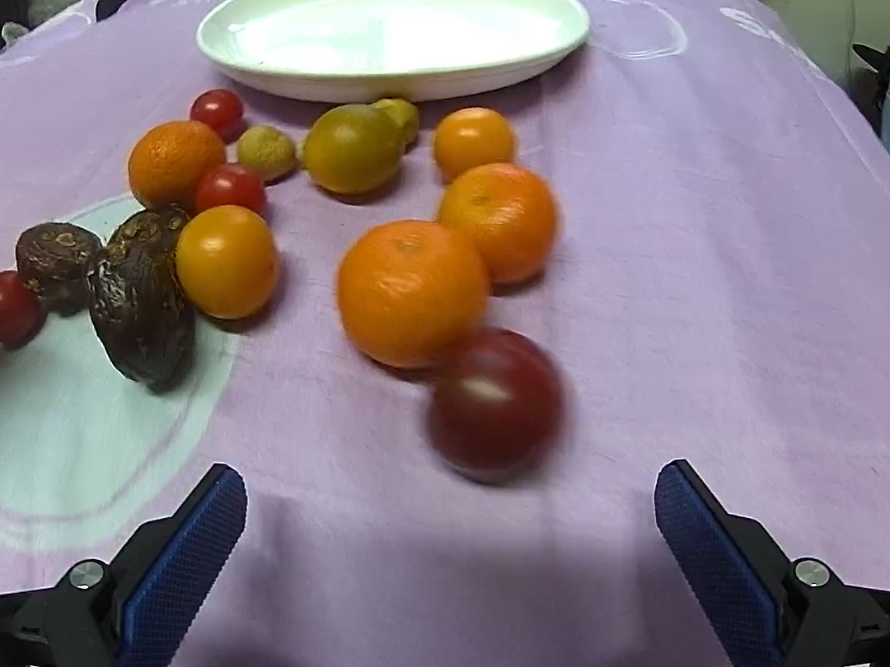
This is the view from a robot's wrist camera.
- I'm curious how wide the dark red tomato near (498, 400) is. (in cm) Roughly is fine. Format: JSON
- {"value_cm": 3}
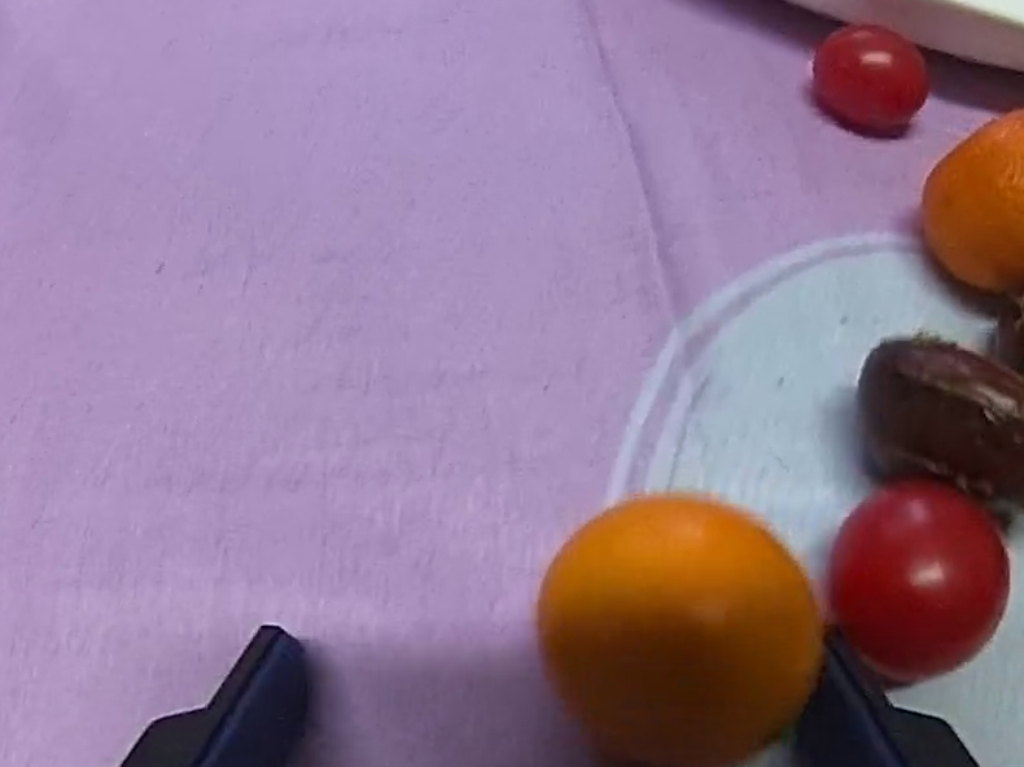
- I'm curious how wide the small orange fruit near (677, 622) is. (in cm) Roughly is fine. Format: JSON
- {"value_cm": 3}
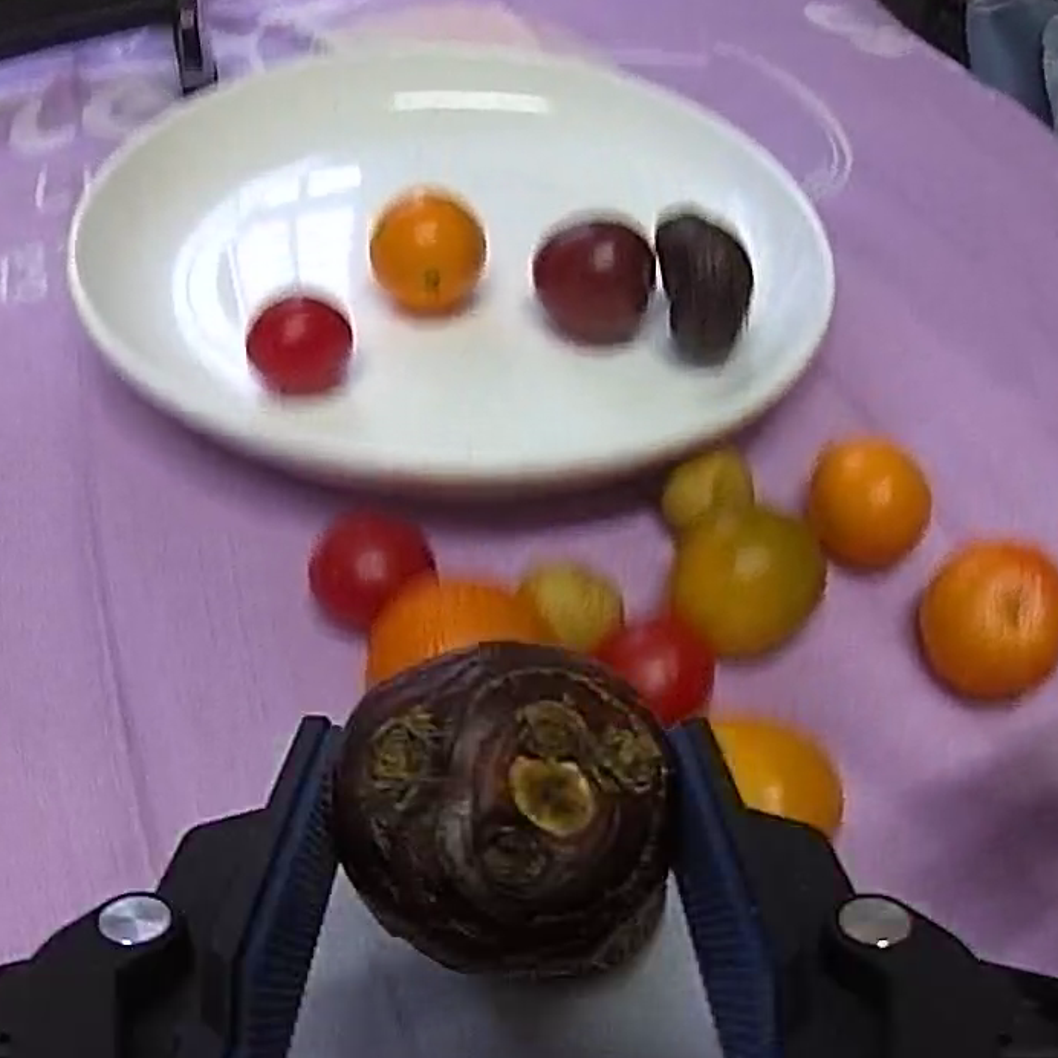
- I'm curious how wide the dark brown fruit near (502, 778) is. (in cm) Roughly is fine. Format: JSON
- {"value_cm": 4}
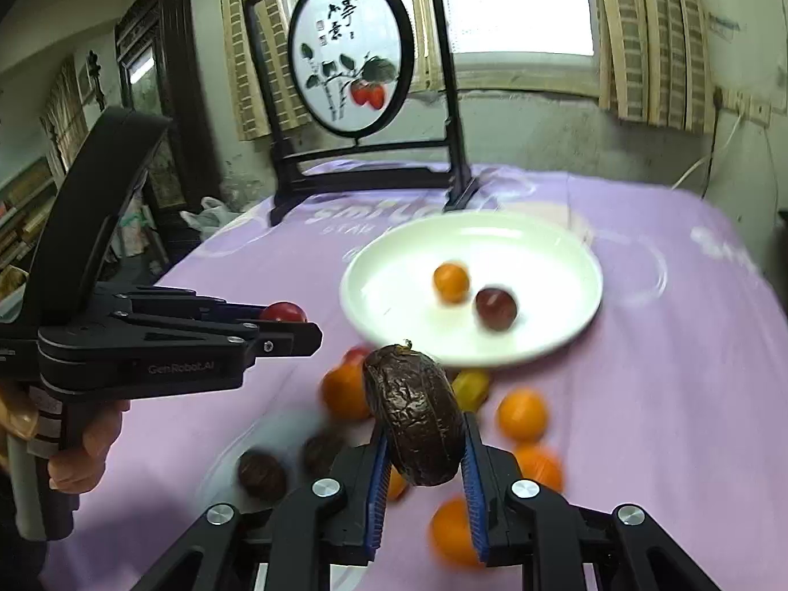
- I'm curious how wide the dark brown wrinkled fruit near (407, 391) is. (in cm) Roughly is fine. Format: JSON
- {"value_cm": 2}
